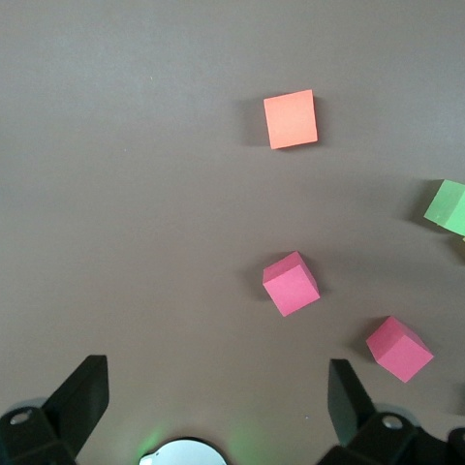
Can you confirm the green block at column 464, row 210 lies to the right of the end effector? yes
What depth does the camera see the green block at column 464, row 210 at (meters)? Its depth is about 0.485 meters.
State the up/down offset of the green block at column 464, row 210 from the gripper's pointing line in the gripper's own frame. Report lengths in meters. 0.068 meters up in the tool frame.
